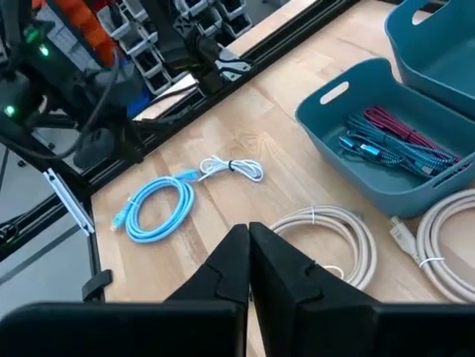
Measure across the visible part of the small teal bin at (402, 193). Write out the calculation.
Real span ≈ 20.8 cm
Edges: (344, 72), (467, 185)
Apparent span = √((467 - 344)² + (185 - 72)²) = 167 px
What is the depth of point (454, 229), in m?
0.337
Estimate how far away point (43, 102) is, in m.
0.395
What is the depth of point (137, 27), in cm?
211.2
